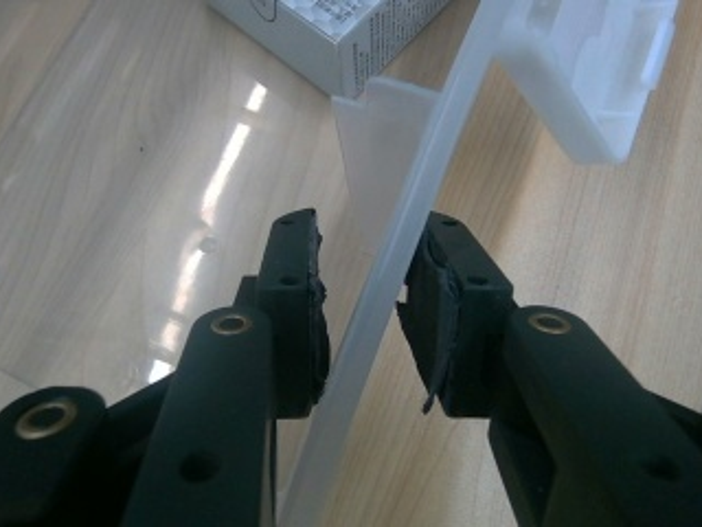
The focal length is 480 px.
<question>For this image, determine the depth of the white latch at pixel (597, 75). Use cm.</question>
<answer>11.8</answer>
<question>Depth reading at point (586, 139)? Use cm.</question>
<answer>12.0</answer>
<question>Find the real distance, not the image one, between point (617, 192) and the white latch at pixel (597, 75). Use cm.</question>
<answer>6.9</answer>
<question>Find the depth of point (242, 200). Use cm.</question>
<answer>18.1</answer>
